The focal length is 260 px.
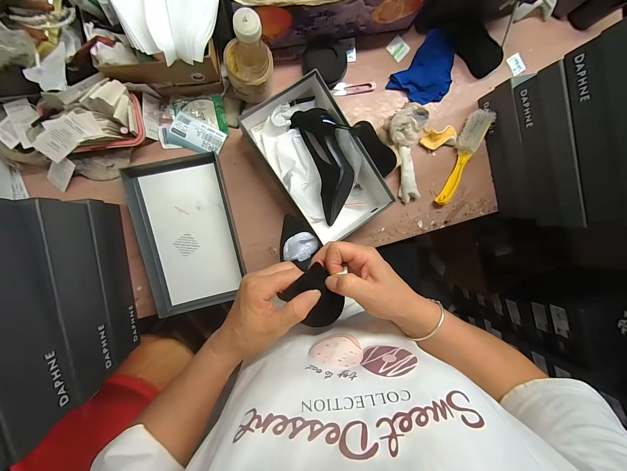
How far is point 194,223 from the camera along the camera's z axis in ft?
1.847

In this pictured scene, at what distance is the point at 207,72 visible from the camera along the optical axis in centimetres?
49.6

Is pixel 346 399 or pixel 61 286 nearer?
pixel 346 399

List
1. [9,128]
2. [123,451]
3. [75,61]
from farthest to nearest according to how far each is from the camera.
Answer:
1. [9,128]
2. [75,61]
3. [123,451]

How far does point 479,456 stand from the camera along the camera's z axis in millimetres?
183

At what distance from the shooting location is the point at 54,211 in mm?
382

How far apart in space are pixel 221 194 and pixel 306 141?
0.694ft

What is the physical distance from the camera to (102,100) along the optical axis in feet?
1.478

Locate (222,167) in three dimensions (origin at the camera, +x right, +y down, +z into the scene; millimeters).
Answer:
(-194, -143, 563)

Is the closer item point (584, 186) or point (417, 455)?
point (417, 455)

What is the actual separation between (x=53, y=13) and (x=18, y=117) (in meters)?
0.196

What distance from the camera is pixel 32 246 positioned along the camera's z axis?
1.146ft

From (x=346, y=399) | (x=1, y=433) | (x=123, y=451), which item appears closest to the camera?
(x=346, y=399)

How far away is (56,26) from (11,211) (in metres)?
0.308

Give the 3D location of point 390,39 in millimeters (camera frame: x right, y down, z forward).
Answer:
(172, -438, 593)

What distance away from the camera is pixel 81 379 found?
386mm

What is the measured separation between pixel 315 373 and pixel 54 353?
0.363 metres

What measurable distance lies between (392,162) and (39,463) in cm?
94.6

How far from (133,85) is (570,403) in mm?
746

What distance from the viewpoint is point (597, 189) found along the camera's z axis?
0.444 m

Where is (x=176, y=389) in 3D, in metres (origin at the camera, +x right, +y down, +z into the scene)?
(-0.146, 0.165, 0.283)

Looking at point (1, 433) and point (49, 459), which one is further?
point (49, 459)

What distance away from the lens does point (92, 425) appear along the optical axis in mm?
608
